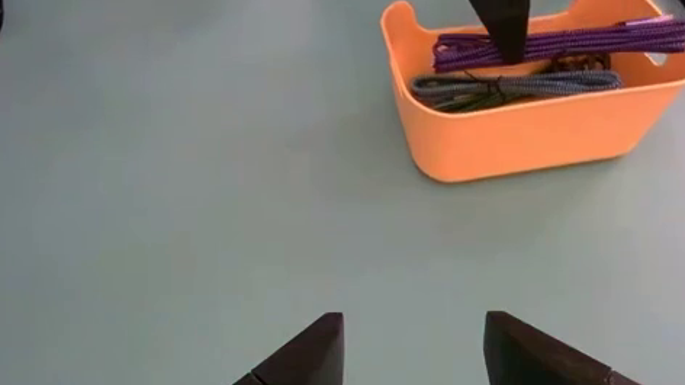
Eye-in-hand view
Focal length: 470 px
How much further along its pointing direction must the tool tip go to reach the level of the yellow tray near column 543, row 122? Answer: approximately 22.0 cm
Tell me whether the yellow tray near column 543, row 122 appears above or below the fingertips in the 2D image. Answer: above
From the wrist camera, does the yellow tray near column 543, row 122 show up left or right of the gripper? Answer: right
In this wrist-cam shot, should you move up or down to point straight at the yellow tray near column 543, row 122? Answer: up
